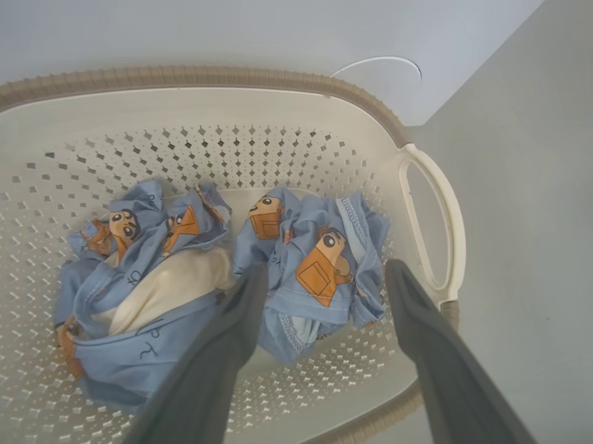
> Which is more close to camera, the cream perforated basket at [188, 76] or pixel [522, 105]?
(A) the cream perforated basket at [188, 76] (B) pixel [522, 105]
A
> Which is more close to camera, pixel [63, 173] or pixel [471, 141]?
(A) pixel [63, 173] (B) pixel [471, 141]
A
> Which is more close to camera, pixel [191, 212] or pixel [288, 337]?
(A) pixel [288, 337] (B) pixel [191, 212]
A
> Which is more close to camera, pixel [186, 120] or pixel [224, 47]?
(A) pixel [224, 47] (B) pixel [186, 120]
A
